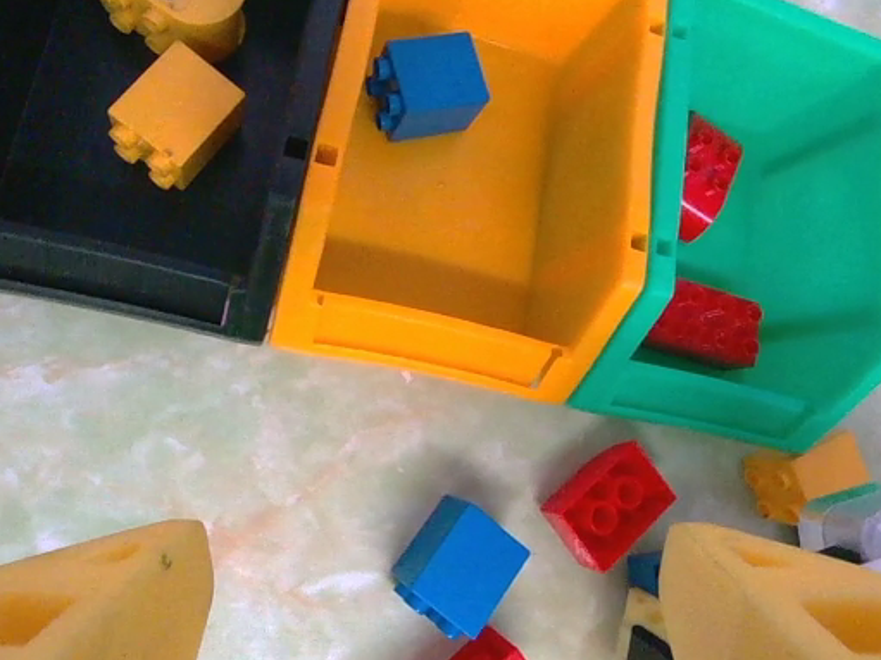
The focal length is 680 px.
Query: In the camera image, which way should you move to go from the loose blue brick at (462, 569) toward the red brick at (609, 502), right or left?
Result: right
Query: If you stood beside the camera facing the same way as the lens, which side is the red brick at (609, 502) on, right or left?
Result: right
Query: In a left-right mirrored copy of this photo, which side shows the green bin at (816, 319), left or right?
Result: left
